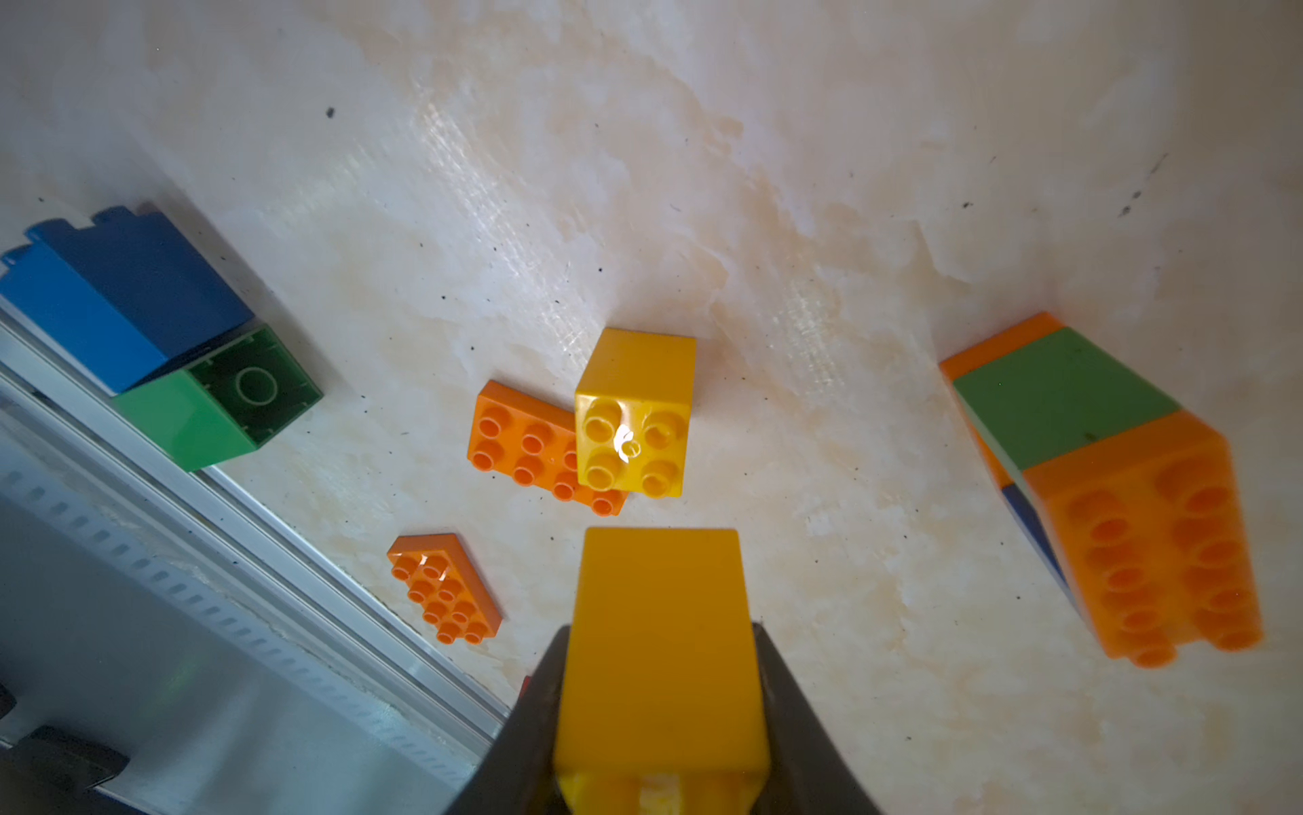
### If I put my fingers on the right side of the orange brick at (x=431, y=564), from the camera's view, are they between the orange brick at (x=431, y=564) and the yellow lego brick at (x=635, y=386)?
yes

### So that the arms' paths don't cross, which object should the left-hand arm in the image handle, the yellow lego brick at (x=635, y=386) or the green brick at (x=1056, y=397)?
the yellow lego brick

### Scanning the image like a line of Arabic text, which would you come to first, the green brick at (x=1056, y=397) or the orange brick at (x=431, y=564)?
the green brick

### If the picture were mirrored top-to-bottom, would the orange brick at (x=431, y=564) then sit nearer the top edge than the green brick at (x=1056, y=397)?
yes

